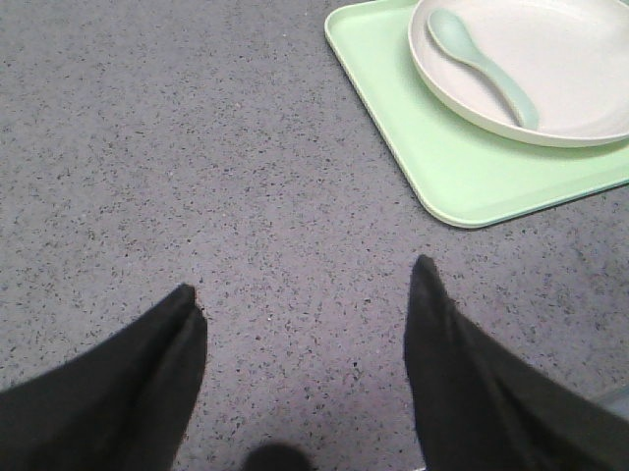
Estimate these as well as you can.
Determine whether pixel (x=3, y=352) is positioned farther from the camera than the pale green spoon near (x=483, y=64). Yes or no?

no

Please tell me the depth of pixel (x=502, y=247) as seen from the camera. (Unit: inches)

around 13.1 inches

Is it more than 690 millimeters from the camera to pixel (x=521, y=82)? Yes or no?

no

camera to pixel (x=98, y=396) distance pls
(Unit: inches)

around 2.7 inches

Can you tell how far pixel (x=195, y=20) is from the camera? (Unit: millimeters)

around 470 millimeters

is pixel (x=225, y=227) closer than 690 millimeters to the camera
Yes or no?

yes

